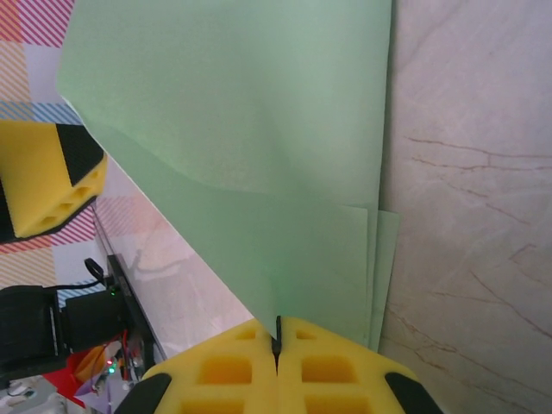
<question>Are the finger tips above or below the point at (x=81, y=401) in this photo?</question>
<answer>above</answer>
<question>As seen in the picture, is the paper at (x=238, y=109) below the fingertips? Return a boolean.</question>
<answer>false</answer>
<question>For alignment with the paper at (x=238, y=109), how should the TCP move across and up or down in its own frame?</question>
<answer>1.1 centimeters left, 5.6 centimeters up</answer>
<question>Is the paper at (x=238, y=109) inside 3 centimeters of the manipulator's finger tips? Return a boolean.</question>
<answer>false</answer>
